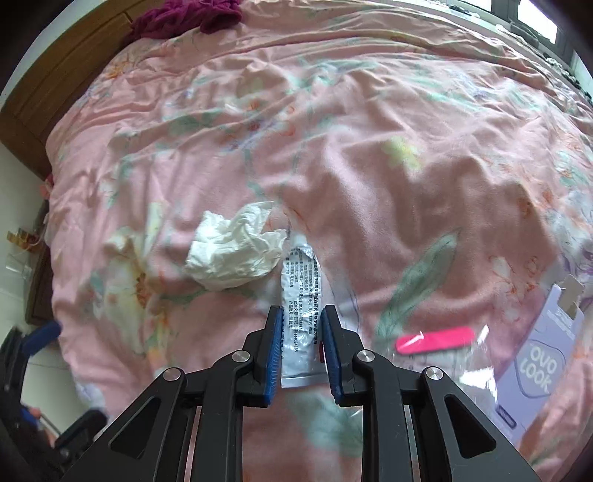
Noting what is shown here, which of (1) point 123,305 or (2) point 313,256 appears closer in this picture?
(2) point 313,256

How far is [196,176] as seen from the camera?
183 mm

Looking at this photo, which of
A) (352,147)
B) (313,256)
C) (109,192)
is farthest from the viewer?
(109,192)

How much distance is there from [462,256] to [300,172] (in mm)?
125

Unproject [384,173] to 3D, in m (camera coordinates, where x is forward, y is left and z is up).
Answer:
(0.142, -0.058, 0.056)

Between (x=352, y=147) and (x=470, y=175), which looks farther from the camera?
(x=352, y=147)

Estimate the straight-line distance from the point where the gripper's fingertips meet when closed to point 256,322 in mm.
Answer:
28

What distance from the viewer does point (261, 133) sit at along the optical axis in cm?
18.3

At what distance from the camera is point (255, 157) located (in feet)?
0.559

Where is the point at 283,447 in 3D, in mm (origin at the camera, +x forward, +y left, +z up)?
(101, 10, -117)

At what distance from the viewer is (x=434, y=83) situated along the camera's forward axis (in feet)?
0.597

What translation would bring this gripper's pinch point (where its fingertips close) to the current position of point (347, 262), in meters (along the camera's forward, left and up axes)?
(0.004, -0.027, 0.032)

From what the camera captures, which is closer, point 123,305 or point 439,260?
point 439,260

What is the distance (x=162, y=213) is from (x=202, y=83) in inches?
11.70

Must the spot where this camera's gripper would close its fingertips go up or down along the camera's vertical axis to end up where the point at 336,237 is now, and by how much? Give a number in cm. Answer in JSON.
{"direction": "up", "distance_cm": 4.7}

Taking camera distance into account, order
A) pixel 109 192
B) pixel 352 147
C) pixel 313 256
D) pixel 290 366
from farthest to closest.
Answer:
pixel 109 192, pixel 352 147, pixel 313 256, pixel 290 366

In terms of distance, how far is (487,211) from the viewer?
0.107 m

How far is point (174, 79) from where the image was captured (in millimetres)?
380

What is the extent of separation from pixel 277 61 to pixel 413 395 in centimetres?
39.5

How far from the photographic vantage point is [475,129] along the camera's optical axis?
0.126 metres

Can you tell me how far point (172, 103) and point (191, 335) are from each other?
39.5 cm

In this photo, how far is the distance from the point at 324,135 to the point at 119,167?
284mm

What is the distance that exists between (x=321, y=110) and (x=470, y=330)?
21.2 centimetres

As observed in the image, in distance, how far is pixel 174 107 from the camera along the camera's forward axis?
28.5cm

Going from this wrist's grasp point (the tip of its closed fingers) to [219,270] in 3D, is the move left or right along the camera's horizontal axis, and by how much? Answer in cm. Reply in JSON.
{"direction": "left", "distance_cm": 4.6}

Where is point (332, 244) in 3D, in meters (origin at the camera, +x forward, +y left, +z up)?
(0.138, -0.020, 0.006)

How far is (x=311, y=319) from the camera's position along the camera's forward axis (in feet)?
0.375
